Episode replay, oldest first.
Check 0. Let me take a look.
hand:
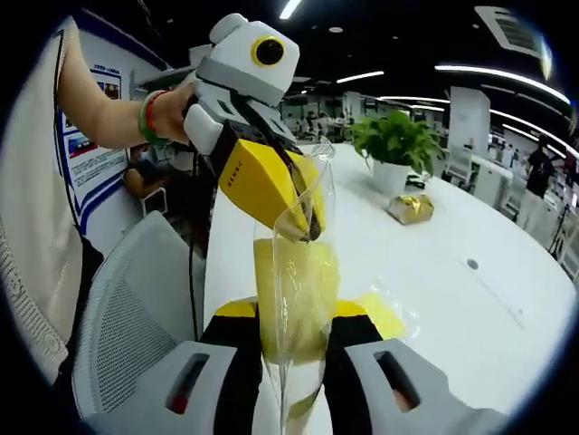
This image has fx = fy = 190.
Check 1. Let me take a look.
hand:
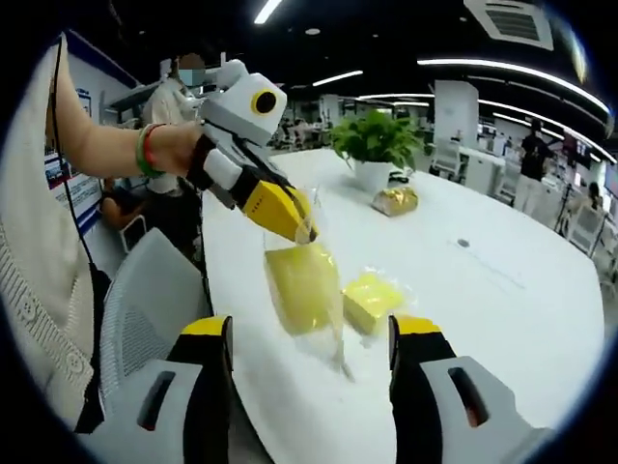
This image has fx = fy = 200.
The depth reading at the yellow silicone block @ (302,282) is 13.6 centimeters.
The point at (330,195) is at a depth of 78.9 centimeters.
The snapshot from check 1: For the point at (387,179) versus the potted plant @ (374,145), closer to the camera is the potted plant @ (374,145).
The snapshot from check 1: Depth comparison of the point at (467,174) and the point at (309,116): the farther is the point at (309,116).
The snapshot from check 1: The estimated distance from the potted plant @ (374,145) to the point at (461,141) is 489.2 centimeters.
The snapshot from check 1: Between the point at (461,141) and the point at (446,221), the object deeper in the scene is the point at (461,141).
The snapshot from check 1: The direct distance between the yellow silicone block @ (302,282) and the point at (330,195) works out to 68.0 centimeters.
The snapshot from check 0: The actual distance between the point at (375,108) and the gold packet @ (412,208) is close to 559.6 centimeters.
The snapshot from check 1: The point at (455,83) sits 308.6 centimeters from the camera.
